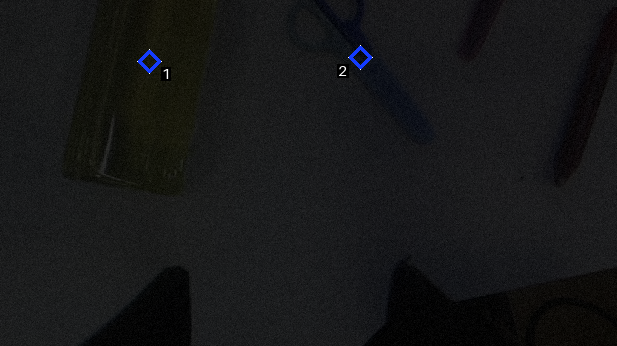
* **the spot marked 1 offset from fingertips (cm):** left 6.8, up 2.9, forward 15.7
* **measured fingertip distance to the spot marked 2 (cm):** 23.2
